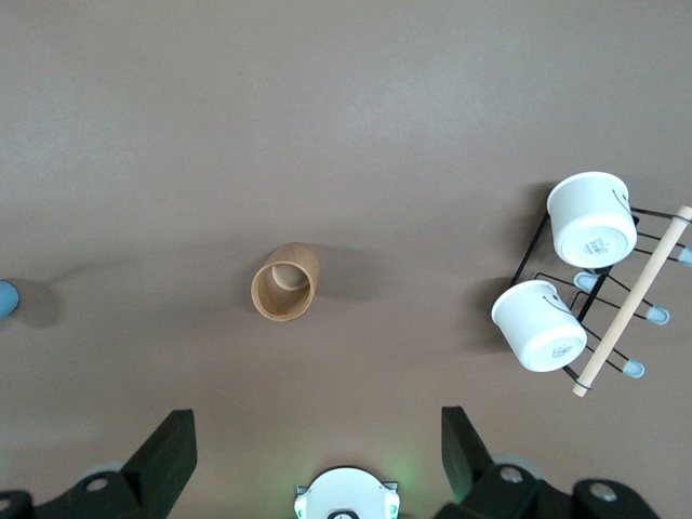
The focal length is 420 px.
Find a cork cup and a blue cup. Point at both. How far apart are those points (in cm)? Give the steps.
Cork cup: pixel (285, 284), depth: about 63.0 cm
Blue cup: pixel (5, 297), depth: about 63.4 cm
Offset in the image plane: about 43.1 cm
Depth offset = 63.4 - 63.0 = 0.4 cm
Straight-line distance = sqrt(offset in the image plane^2 + depth offset^2) = sqrt(43.1^2 + 0.4^2) = 43.1 cm
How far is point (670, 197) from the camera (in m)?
0.618
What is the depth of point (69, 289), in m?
0.667
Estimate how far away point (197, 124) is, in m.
0.603
